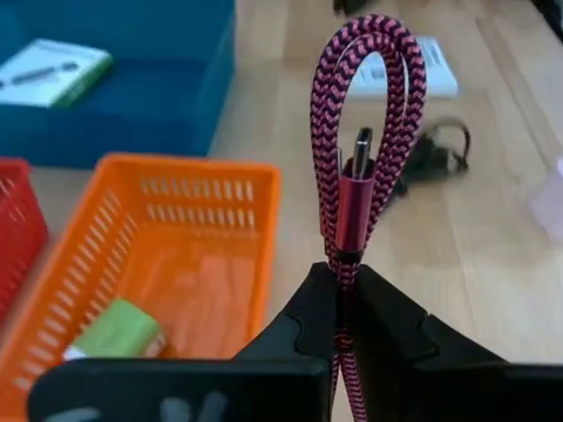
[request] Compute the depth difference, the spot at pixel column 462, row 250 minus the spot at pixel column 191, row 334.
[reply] about 3.7 cm
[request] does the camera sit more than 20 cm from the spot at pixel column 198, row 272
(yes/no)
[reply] yes
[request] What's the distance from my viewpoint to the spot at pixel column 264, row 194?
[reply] about 24.5 cm
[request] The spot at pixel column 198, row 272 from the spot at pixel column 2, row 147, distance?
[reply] about 18.6 cm
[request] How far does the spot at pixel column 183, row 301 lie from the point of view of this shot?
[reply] about 24.0 cm
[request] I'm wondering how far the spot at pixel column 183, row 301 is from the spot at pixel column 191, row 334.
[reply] about 2.3 cm
